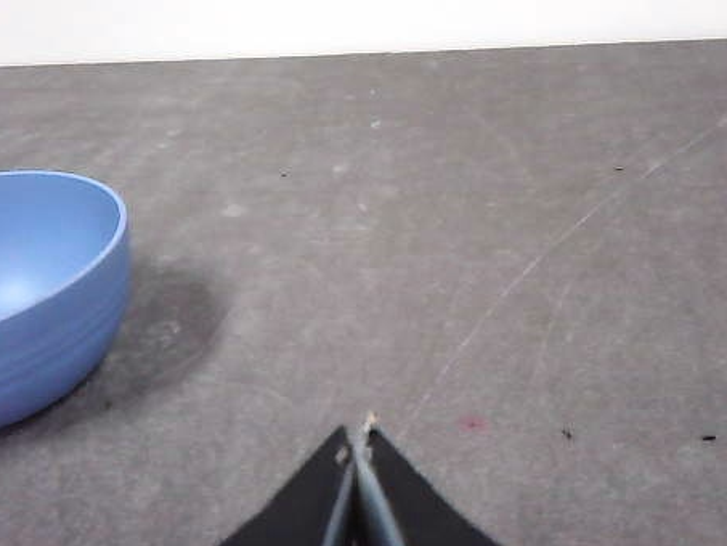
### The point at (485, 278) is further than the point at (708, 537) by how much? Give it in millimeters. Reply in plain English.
Roughly 141 mm farther from the camera.

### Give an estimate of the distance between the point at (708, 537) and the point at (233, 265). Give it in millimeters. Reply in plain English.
~271 mm

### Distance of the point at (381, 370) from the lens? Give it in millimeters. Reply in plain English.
Maybe 326 mm.

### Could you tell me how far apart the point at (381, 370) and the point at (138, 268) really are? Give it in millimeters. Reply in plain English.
Estimated: 171 mm.

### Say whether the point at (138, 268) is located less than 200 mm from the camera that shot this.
No

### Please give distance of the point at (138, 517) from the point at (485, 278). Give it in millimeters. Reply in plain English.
Looks like 208 mm.

